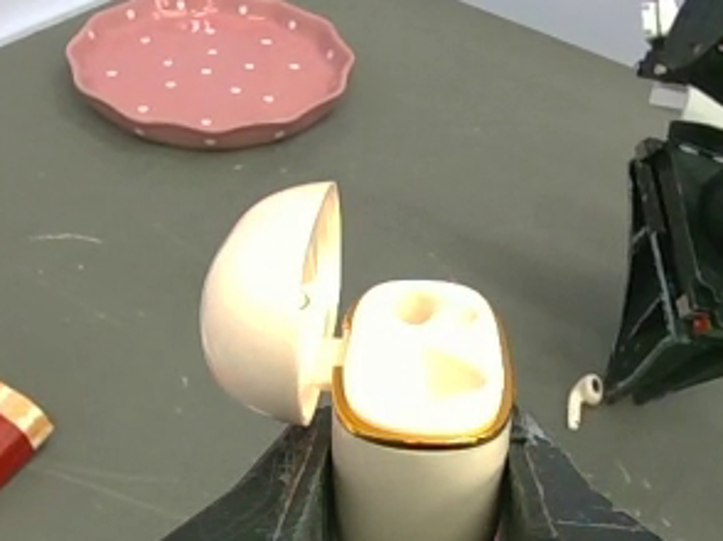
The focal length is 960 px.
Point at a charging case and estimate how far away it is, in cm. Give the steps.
Position in the image: (414, 370)
Endpoints: (256, 207), (493, 540)
Size in pixels = √((493 - 256)² + (540 - 207)²) = 409 px
True size ≈ 5.2 cm
Distance = focal length · true size / size in pixels = 960 · 5.2 / 409 = 12.2 cm
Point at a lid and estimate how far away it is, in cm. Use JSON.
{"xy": [271, 286], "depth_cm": 11.2}
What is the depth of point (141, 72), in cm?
67.4
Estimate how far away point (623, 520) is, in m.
0.100
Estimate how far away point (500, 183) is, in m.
0.640
